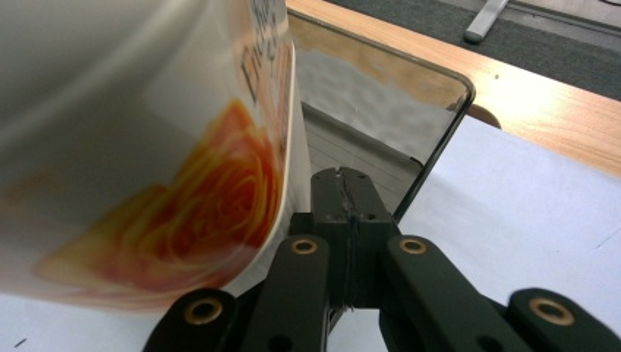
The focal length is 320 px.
Is the surface at <462, 38> less than 200 centimeters away from where the picture was taken? Return a boolean.
True
Is the surface at <126, 336> less than 30 centimeters away from where the picture was taken? Return a boolean.
True
Is the surface at <497, 219> less than 7.8 centimeters away from where the picture was taken? Return a boolean.
False
Is the surface at <349, 144> less than 10 centimeters away from where the picture was taken? Return a boolean.
False
Is the surface at <514, 211> less than 10 centimeters away from where the picture was taken? Return a boolean.
False
Is the surface at <541, 286> less than 40 centimeters away from where the picture was taken? Return a boolean.
True
